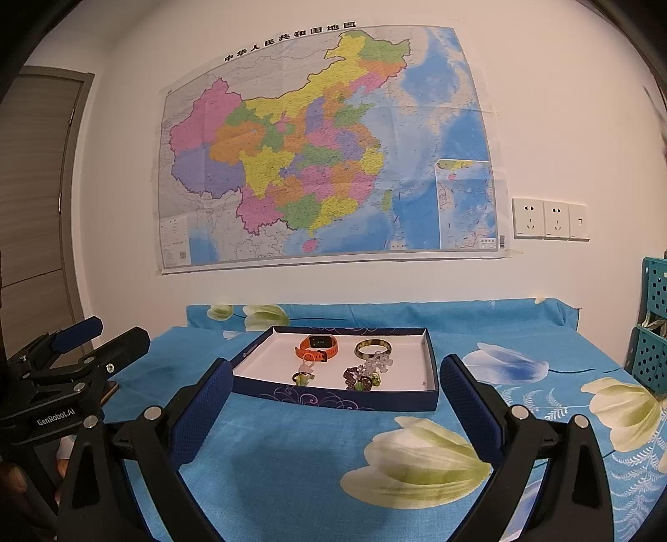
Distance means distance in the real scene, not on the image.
Q1. What is the direct line distance between the spot at [178, 213] and the spot at [255, 222]?
A1. 27.3 centimetres

Q2. Now determine: the spot at [387, 330] or the spot at [178, 213], which is farther from the camera?
A2. The spot at [178, 213]

Q3. Estimate depth: the spot at [255, 222].
A3. 56.7 centimetres

Q4. From this vantage point, how far off is the spot at [326, 453]?
A4. 22.0 centimetres

Q5. farther from camera: the spot at [496, 318] or the spot at [267, 494]?
A5. The spot at [496, 318]

Q6. At what distance from the camera does the spot at [292, 79] appear?
A6. 46.1 centimetres

